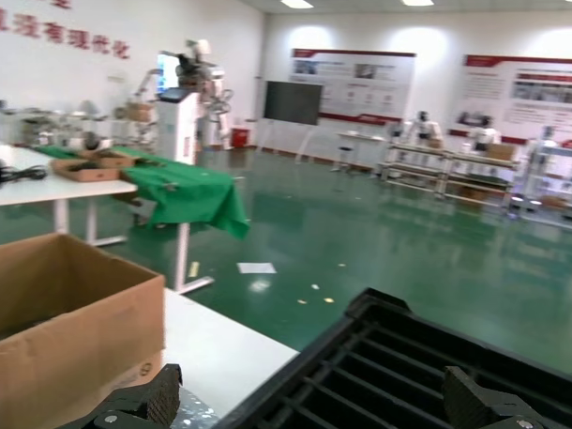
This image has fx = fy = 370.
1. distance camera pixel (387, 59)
approx. 7.48 m
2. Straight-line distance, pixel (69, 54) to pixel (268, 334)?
approx. 6.41 m
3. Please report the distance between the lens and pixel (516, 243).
approx. 4.69 m
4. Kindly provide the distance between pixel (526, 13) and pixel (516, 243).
approx. 4.36 m
